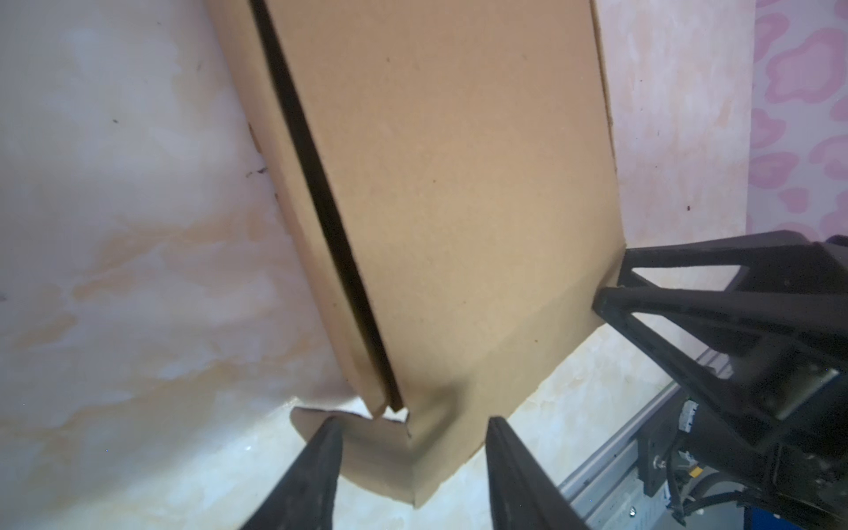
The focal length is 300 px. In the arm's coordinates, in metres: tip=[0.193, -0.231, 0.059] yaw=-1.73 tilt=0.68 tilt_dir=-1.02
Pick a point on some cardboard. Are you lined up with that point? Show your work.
Cardboard: pixel (452, 214)
Going straight down, the gripper lands at: (410, 436)
Error right in the image ≈ 0.015 m
Error up in the image ≈ 0.066 m
Image right, in the arm's axes = (cos(yaw), sin(yaw)) = (cos(-1.73), sin(-1.73)) = (-0.159, -0.987)
Image up, in the arm's axes = (-sin(yaw), cos(yaw)) = (0.987, -0.159)
Move = error right · image right + error up · image up = 0.015 · (-0.159, -0.987) + 0.066 · (0.987, -0.159) = (0.063, -0.025) m
Goal = tip + move = (0.193, -0.231) + (0.063, -0.025) = (0.256, -0.256) m
Distance to move = √(0.063² + (-0.025)²) = 0.068 m
Lined up (within 0.02 m)? 0.068 ≥ 0.02, so no
